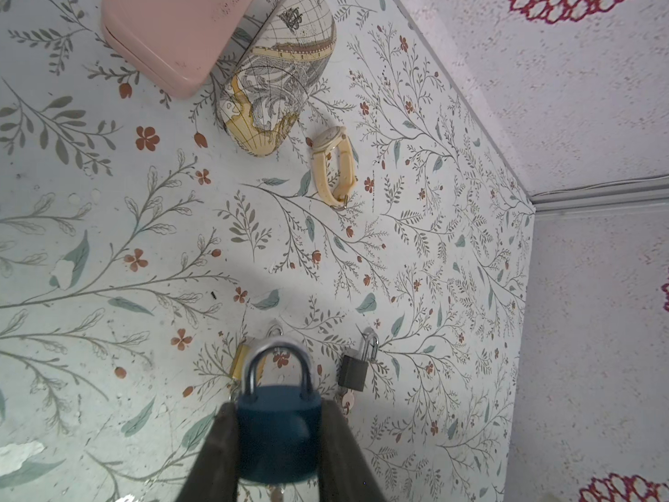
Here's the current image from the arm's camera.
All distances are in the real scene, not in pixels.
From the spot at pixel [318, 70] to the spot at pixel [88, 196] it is 8 inches.
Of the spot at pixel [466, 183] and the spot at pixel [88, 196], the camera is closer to the spot at pixel [88, 196].
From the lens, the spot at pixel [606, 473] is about 23 inches away.
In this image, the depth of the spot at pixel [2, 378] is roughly 5 inches.
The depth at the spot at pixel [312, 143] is 12 inches.
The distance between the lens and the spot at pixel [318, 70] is 10 inches.
